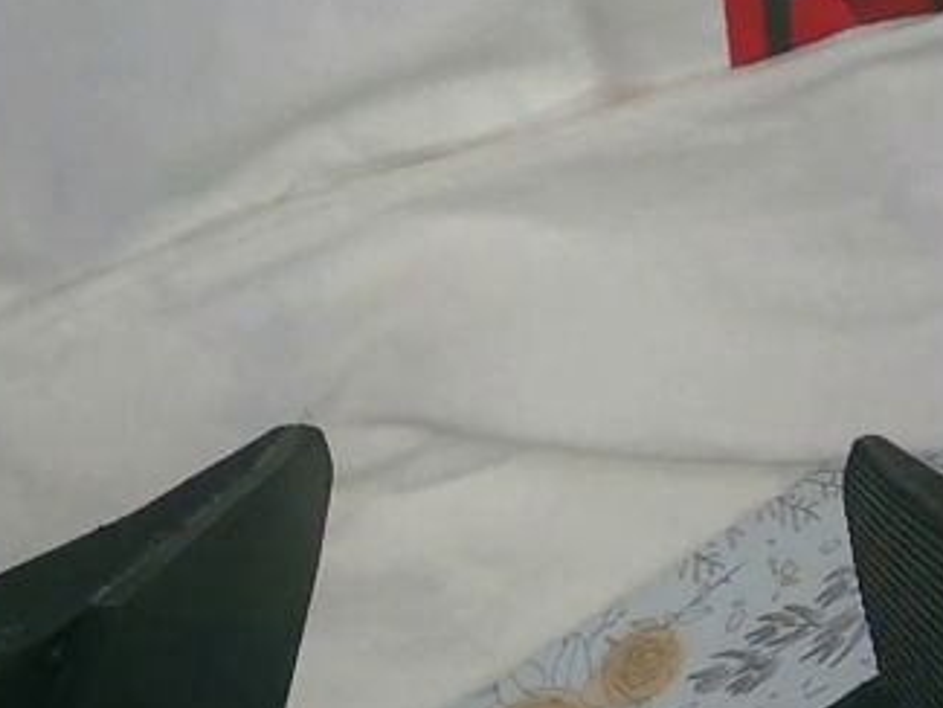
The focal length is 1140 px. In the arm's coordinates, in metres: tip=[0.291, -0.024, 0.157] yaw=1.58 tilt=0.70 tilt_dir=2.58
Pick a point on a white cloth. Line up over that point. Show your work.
White cloth: at (161, 97)
Where the gripper would land: (340, 234)
Offset right in the image ≈ -0.036 m
Offset up in the image ≈ 0.033 m
Image right, in the arm's axes = (cos(yaw), sin(yaw)) = (cos(1.58), sin(1.58)) = (-0.009, 1.000)
Image up, in the arm's axes = (-sin(yaw), cos(yaw)) = (-1.000, -0.009)
Move = offset right * image right + offset up * image up = -0.036 * (-0.009, 1.000) + 0.033 * (-1.000, -0.009) = (-0.033, -0.036) m
Target = tip + move = (0.291, -0.024) + (-0.033, -0.036) = (0.258, -0.060) m
Length of the move = sqrt((-0.033)^2 + (-0.036)^2) = 0.049 m
Lined up already (within 0.02 m)? 0.049 >= 0.02, so no
